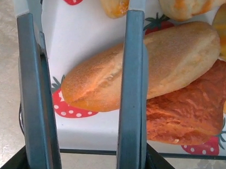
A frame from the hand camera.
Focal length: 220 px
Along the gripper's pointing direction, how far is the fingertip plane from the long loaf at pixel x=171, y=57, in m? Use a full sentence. The forward offset of the long loaf at pixel x=171, y=57 from the gripper's fingertips along the gripper's pointing direction is 0.137 m.
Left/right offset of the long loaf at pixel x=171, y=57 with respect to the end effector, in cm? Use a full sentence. Laterally, the long loaf at pixel x=171, y=57 lies away from the gripper tips by 8.7 cm to the right.
